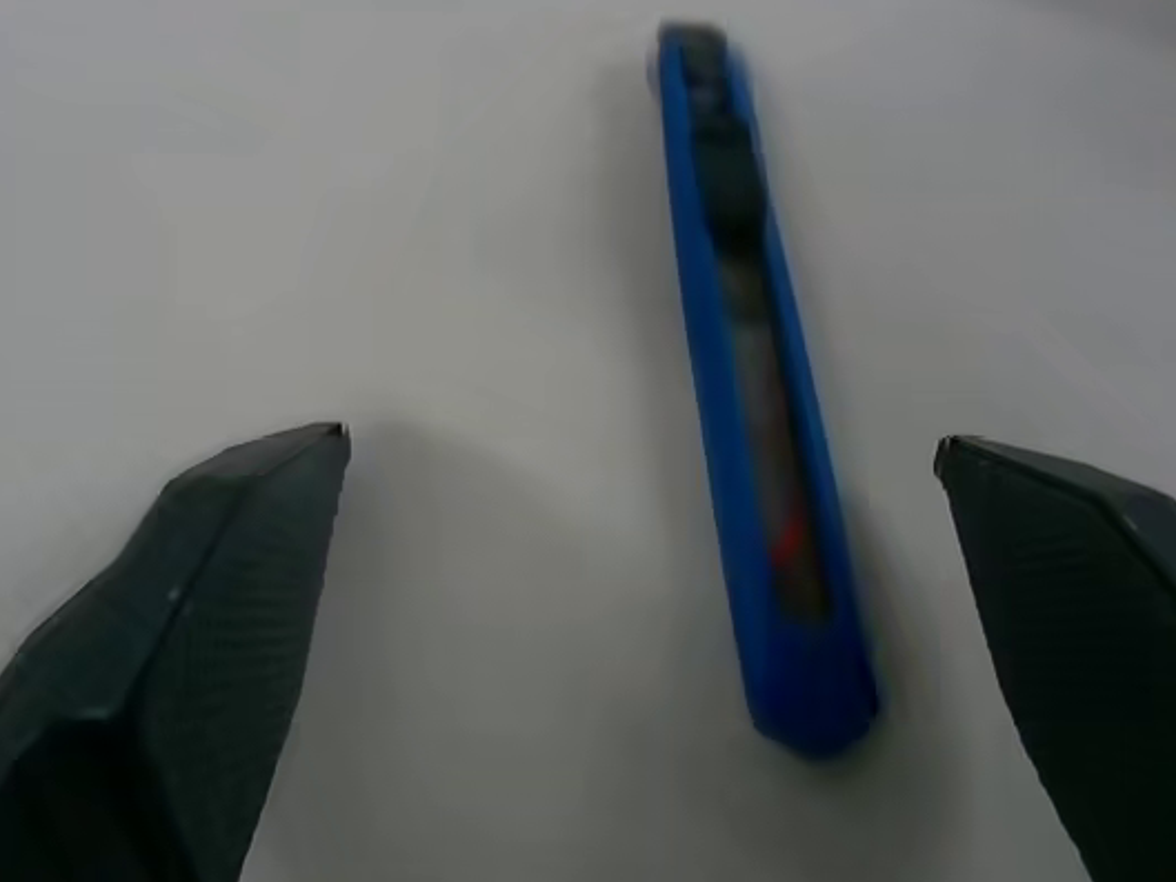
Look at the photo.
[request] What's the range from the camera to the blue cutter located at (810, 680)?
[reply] The blue cutter located at (810, 680) lies at roughly 9.7 centimeters from the camera.
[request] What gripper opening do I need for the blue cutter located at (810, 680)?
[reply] To fit around the blue cutter located at (810, 680), the fingers should spread 1.5 centimeters.
